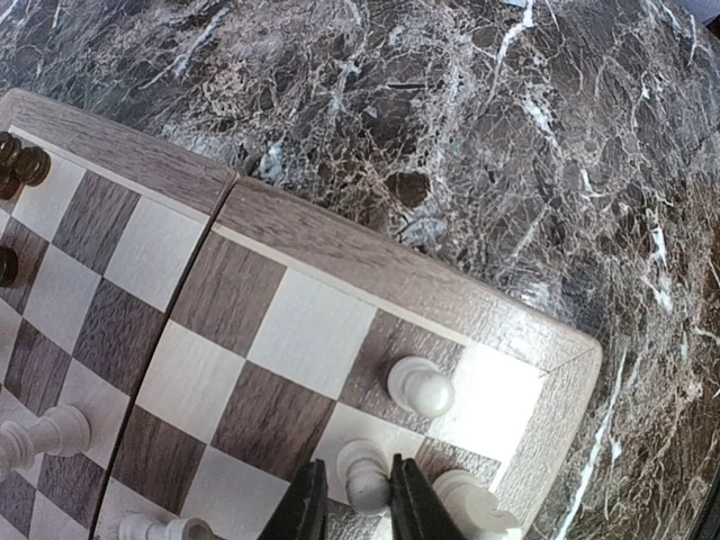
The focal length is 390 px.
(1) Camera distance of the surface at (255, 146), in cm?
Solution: 14.8
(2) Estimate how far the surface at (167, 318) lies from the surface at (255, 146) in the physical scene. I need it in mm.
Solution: 77
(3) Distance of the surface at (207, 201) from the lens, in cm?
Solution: 11.7
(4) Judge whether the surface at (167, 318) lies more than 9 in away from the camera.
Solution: no
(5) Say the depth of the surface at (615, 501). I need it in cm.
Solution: 13.3
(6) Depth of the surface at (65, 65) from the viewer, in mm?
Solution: 151
